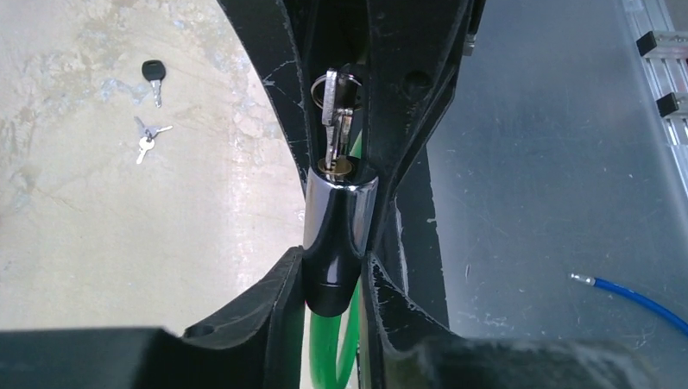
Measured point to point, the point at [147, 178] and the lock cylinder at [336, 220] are 394 millimeters apart.
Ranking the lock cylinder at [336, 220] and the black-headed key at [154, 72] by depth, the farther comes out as the black-headed key.
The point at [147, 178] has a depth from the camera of 433 millimeters.
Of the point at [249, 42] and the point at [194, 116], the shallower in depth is the point at [249, 42].
